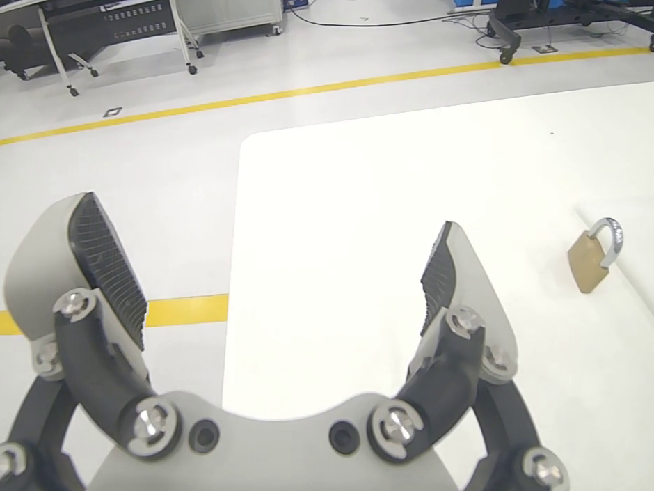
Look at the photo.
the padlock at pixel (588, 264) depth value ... 26.6 cm
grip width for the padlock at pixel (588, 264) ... 3.2 cm
